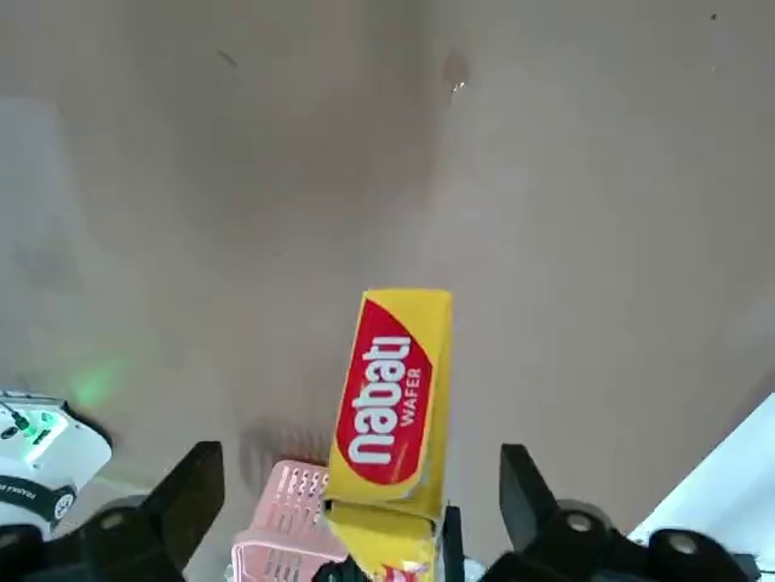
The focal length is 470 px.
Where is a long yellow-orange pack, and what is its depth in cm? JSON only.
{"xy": [389, 449], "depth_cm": 18.8}
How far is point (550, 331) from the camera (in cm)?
56.5
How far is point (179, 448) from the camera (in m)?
0.81
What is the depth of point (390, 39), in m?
0.39
